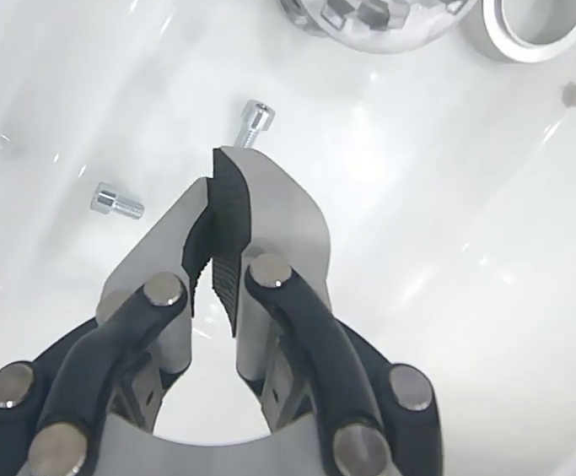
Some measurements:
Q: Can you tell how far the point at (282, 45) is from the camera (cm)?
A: about 15.2 cm
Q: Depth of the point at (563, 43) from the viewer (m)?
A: about 0.165 m
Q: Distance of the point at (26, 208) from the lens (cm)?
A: about 16.2 cm
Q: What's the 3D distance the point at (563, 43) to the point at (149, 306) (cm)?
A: about 18.7 cm
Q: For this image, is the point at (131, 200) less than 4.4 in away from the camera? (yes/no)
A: no
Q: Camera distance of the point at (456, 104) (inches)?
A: about 7.0 in
